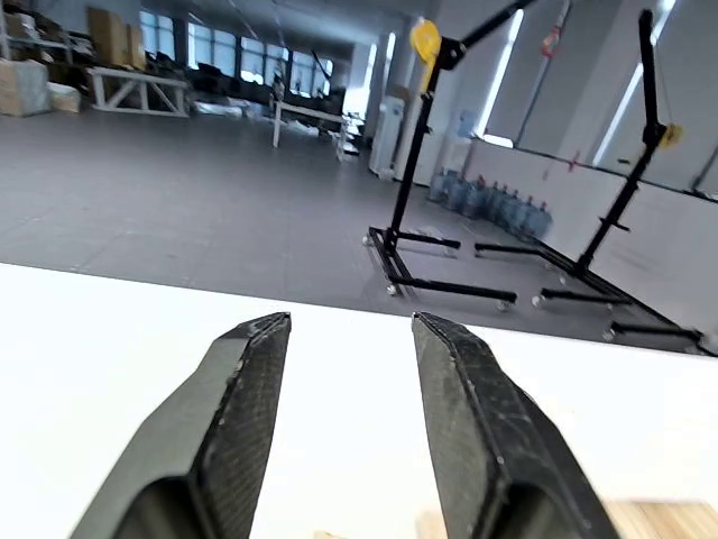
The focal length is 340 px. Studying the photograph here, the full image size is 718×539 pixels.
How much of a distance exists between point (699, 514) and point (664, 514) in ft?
0.11

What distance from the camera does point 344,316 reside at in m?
0.41

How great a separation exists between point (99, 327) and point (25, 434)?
0.12m

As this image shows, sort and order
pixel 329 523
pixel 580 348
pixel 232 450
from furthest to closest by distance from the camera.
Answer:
pixel 580 348 > pixel 329 523 > pixel 232 450

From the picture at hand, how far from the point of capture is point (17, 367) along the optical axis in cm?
25.8

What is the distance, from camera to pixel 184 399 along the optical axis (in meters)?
0.06

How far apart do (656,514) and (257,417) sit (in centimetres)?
30.3

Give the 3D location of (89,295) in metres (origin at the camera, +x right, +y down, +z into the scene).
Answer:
(-0.273, 0.002, 0.346)

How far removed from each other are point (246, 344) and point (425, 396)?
4.6cm

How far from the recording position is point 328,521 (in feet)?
0.70

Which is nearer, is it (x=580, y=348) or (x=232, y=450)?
(x=232, y=450)

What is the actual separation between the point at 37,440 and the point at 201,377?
24.5cm

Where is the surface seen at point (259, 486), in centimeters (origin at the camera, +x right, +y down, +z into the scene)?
(-2.1, 4.1, 7.3)

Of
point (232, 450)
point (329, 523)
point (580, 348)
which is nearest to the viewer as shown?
point (232, 450)

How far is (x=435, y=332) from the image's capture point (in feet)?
0.27

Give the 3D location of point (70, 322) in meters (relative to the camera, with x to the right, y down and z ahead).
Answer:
(-0.262, 0.026, 0.310)

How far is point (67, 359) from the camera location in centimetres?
27.5

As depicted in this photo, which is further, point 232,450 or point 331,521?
point 331,521

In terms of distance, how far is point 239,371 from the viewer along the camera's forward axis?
0.215 ft

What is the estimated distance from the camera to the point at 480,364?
2.69 inches

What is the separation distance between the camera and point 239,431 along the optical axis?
63 millimetres

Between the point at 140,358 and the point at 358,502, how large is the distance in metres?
0.21
